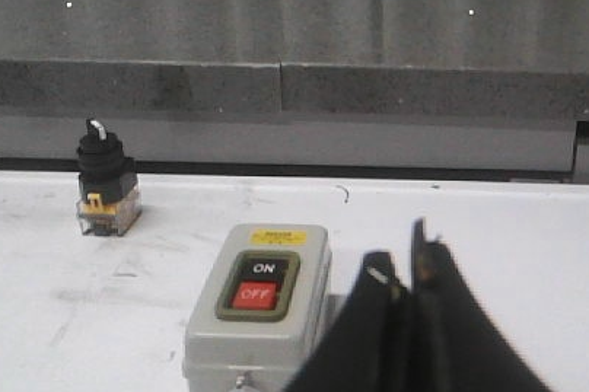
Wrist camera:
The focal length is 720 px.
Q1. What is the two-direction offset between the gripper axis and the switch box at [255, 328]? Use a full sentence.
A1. It's 2.6 in to the left and 5.4 in down in the gripper's frame.

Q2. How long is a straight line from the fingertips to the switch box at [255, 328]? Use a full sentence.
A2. The gap from the gripper tips to the switch box at [255, 328] is around 9.0 in.

